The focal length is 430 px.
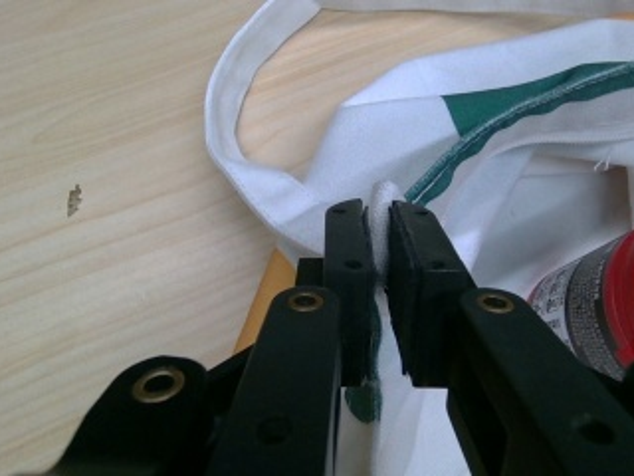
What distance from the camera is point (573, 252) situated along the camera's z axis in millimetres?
196

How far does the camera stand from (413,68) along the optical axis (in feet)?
0.58

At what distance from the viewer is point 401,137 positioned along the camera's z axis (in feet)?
0.52

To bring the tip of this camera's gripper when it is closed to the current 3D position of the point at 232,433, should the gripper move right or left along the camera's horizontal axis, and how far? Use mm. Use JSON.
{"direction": "left", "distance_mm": 28}

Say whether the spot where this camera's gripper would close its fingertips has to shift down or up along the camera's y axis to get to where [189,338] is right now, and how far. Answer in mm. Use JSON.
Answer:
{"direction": "down", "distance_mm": 34}

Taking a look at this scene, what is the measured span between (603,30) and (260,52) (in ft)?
0.55

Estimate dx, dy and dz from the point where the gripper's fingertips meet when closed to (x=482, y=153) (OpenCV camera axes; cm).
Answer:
(4.1, -3.8, 3.8)

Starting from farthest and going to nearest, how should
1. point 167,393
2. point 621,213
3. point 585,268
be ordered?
1. point 621,213
2. point 585,268
3. point 167,393

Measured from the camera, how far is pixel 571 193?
20.5 cm

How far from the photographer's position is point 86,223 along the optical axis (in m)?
0.20

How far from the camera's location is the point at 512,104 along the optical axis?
160 mm

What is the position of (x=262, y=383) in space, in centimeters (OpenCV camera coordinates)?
(-0.7, 1.9, 5.8)

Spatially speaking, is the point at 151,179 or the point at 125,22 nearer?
the point at 151,179

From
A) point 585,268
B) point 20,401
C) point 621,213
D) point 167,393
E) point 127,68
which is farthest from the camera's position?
point 127,68

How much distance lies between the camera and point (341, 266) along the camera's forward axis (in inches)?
3.28

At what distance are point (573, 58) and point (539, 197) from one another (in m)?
0.06

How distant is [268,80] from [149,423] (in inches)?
8.11

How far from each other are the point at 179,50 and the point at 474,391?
0.23 metres

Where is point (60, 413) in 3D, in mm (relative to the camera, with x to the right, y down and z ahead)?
(-99, 68, 173)

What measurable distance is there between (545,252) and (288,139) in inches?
5.39

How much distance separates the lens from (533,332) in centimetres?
6.5

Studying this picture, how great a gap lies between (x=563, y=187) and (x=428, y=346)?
0.17m

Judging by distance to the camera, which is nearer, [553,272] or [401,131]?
[401,131]

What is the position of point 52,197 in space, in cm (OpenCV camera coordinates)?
(-12.1, -1.9, 20.6)

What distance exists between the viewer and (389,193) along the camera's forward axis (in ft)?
0.38

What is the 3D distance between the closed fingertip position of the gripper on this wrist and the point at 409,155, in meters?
0.06

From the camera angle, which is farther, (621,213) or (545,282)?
(621,213)
